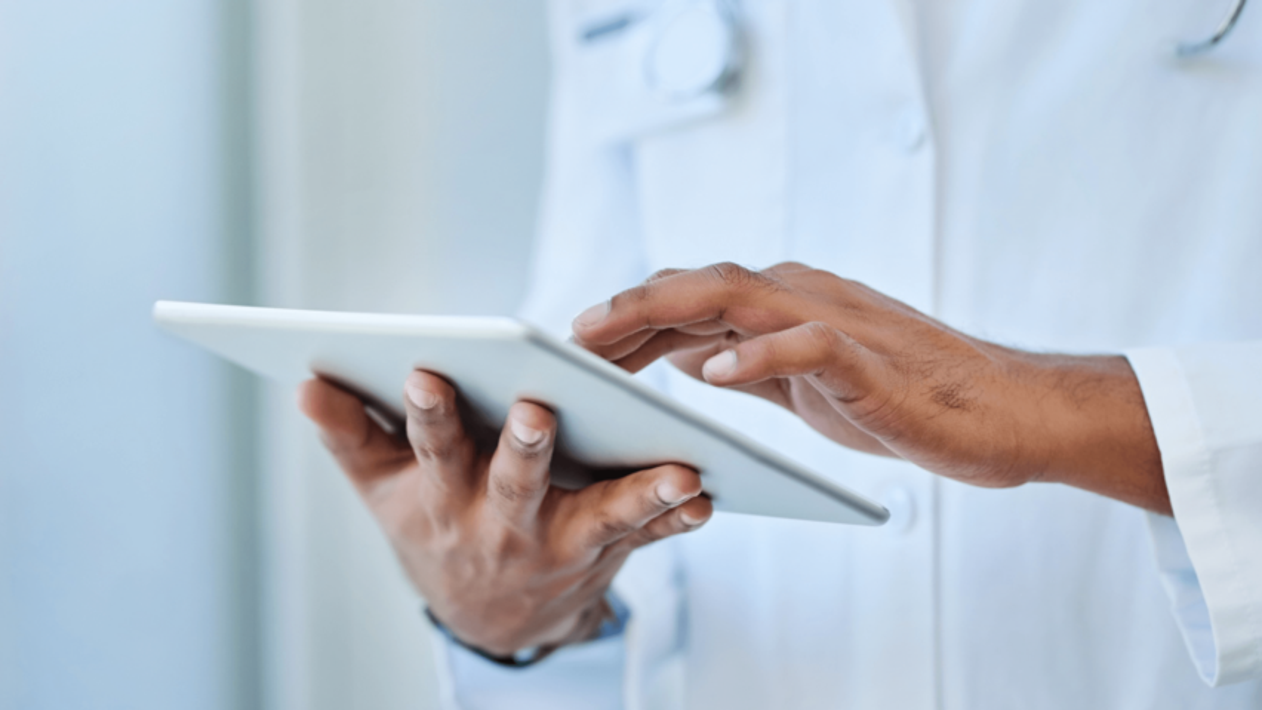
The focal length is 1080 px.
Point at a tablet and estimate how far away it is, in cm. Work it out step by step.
Location: (513, 375)
Endpoints: (160, 303), (882, 509)
Size in pixels = √((882 - 160)² + (509 - 303)²) = 751 px
Physical size ≈ 25.0 cm
Distance from the camera = focal length · physical size / size in pixels = 1080 · 25.0 / 751 = 36.0 cm
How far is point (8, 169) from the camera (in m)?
0.52
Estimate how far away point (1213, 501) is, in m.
0.45
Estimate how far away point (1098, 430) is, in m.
0.44
